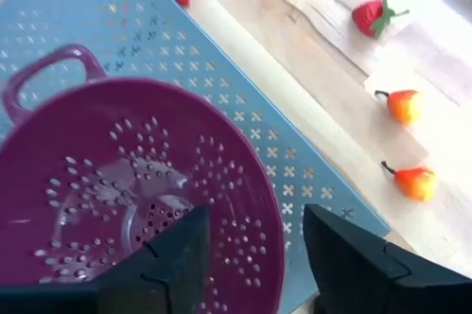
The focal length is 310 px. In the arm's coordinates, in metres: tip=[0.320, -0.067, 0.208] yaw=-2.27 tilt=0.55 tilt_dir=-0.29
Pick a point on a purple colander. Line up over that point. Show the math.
Purple colander: at (125, 154)
Where the gripper would land: (283, 218)
Offset right in the image ≈ -0.088 m
Offset up in the image ≈ 0.037 m
Image right, in the arm's axes = (cos(yaw), sin(yaw)) = (cos(-2.27), sin(-2.27)) = (-0.644, -0.765)
Image up, in the arm's axes = (-sin(yaw), cos(yaw)) = (0.765, -0.644)
Move = offset right · image right + offset up · image up = -0.088 · (-0.644, -0.765) + 0.037 · (0.765, -0.644) = (0.085, 0.043) m
Goal = tip + move = (0.320, -0.067) + (0.085, 0.043) = (0.405, -0.024) m
Distance to move = √(0.085² + 0.043²) = 0.095 m
Already lined up (within 0.02 m)? 0.095 ≥ 0.02, so no
